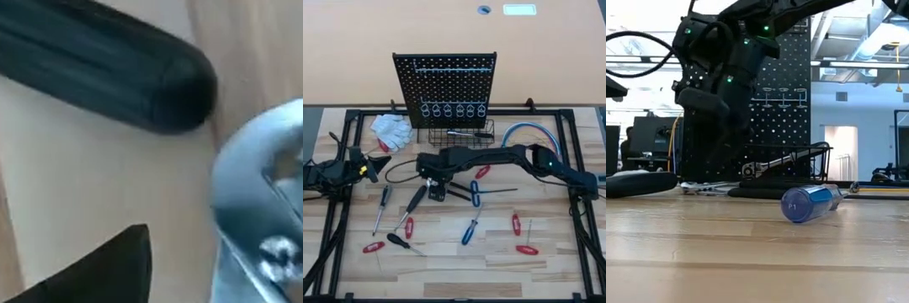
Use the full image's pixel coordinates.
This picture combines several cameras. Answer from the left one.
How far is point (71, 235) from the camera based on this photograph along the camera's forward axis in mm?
145

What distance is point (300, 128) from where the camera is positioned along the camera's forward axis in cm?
12.6

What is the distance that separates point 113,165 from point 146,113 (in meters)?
0.029

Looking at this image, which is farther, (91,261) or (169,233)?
(169,233)

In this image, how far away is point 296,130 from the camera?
0.413 feet

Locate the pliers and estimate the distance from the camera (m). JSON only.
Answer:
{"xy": [277, 219], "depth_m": 0.126}

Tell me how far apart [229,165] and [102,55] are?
0.047m

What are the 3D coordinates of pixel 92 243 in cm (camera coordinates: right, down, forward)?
(-1.8, 2.9, 14.4)

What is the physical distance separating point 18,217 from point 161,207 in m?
0.046

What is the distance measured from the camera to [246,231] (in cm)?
12.8

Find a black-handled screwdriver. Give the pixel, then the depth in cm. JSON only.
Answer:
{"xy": [22, 34], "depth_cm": 12.8}

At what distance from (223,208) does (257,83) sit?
0.040m

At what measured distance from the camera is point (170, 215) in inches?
5.45

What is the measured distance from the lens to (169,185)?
0.139m

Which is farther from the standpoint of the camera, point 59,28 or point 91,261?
point 59,28

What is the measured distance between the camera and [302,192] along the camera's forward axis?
0.412ft

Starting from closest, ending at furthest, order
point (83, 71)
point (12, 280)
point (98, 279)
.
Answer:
point (98, 279)
point (83, 71)
point (12, 280)

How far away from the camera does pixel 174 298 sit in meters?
0.137

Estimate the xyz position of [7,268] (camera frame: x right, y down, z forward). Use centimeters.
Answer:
(-4.5, 3.7, 15.0)
